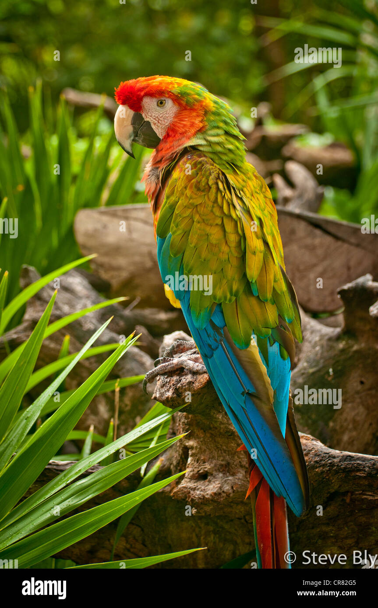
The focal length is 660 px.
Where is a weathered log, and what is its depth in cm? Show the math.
Location: (224, 494)
Edge pixels: (37, 487), (377, 497)
Apparent size = sqrt((377 - 37)^2 + (497 - 487)^2) = 340 px
True size: about 41.0 cm
Depth = focal length * true size / apparent size = 660 * 41.0 / 340 = 79.6 cm
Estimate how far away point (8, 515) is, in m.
0.707
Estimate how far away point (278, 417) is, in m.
0.729
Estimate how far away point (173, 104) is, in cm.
85.1
